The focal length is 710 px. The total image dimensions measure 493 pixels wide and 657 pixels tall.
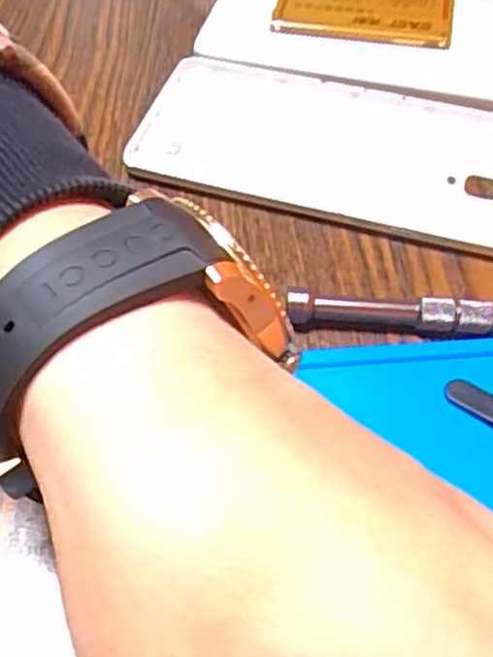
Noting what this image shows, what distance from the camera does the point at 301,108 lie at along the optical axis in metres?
0.314

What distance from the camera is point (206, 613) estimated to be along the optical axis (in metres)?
0.105

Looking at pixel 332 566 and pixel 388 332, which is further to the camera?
pixel 388 332

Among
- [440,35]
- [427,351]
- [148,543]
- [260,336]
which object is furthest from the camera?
[440,35]

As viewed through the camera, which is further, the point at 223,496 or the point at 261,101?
the point at 261,101

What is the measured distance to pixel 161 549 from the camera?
0.107m

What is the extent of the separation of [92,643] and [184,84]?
246 mm

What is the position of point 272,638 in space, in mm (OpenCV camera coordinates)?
(4, 48, 105)

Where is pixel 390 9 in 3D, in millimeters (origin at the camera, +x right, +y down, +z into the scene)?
(59, -131, 322)

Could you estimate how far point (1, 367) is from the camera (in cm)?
12.9

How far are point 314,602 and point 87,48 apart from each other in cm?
28.7

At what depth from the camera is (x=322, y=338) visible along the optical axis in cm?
22.8

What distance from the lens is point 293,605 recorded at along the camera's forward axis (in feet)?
0.347

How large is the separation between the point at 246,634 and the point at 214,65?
0.255 meters

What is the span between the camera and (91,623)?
0.370ft

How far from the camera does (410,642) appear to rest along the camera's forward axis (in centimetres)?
10.4

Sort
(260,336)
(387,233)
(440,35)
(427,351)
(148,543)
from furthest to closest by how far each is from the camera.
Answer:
(440,35), (387,233), (427,351), (260,336), (148,543)

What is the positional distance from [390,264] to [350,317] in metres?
0.032

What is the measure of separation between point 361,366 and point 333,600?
12.0cm

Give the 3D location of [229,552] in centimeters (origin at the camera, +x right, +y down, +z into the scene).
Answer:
(-0.3, 3.5, 10.7)

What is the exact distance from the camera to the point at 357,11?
12.53 inches

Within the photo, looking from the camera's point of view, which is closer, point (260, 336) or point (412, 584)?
point (412, 584)
